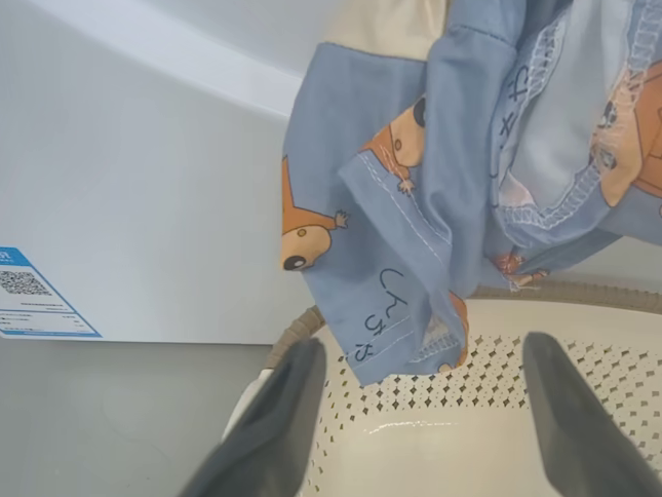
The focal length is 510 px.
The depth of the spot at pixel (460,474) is 13.4 in.
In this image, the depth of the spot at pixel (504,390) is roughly 13.5 in.
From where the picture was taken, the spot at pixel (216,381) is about 15.6 in away.
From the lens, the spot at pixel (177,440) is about 14.8 in away.
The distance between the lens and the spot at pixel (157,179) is 9.6 in.
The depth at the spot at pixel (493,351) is 12.4 in.
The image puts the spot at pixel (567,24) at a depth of 5.2 in.
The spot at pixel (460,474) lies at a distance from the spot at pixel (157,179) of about 10.7 in.
